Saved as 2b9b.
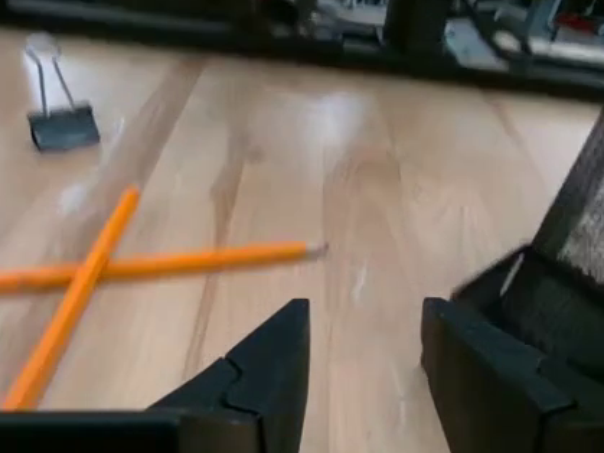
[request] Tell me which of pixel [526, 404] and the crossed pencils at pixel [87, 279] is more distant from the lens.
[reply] Probably the crossed pencils at pixel [87, 279].
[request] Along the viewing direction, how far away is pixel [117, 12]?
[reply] About 0.394 meters from the camera.
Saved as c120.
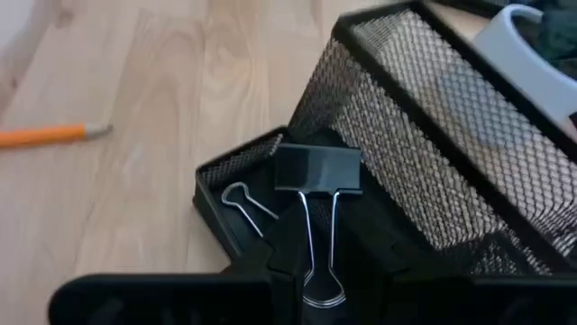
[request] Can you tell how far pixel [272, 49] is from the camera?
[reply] Roughly 0.231 meters from the viewpoint.
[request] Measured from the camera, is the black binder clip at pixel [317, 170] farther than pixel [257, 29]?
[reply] no
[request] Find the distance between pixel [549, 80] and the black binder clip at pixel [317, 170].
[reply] It's about 0.204 meters.
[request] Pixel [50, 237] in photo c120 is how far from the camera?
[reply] It's 0.128 meters away.
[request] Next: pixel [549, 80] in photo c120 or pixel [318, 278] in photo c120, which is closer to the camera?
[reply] Pixel [318, 278] in photo c120.
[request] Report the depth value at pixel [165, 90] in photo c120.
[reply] Around 0.182 meters.
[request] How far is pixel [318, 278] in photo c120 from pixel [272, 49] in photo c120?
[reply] About 0.173 meters apart.
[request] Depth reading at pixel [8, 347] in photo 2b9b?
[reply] That's 0.164 meters.
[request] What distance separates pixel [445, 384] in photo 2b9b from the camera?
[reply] Depth: 0.089 meters.
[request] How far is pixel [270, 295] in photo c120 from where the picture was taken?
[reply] 0.035 meters from the camera.
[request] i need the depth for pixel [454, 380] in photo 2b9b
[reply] About 0.084 meters from the camera.
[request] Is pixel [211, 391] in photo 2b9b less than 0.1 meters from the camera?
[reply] yes
